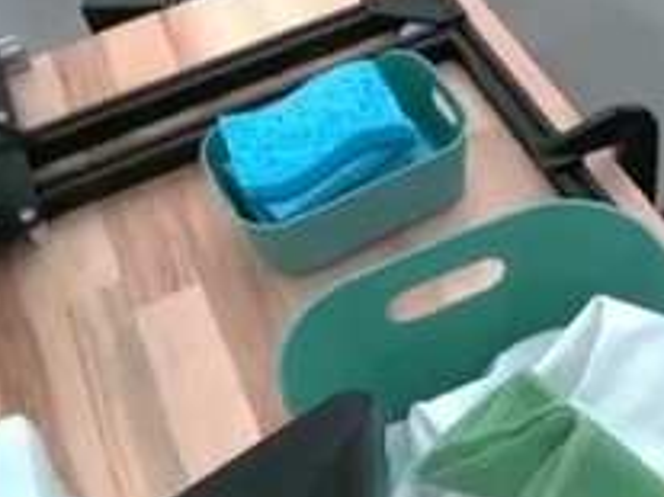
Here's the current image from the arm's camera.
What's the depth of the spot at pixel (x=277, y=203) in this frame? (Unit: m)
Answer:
0.624 meters
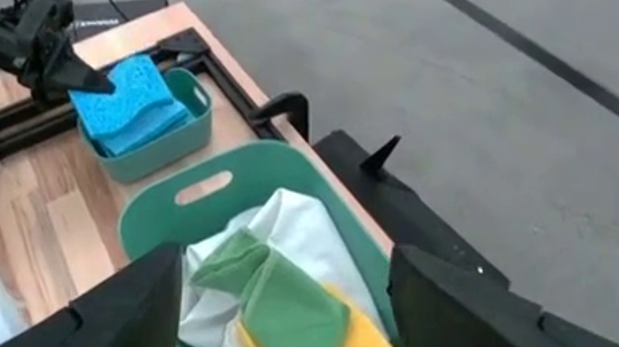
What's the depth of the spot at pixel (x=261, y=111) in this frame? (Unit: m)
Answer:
0.651 meters
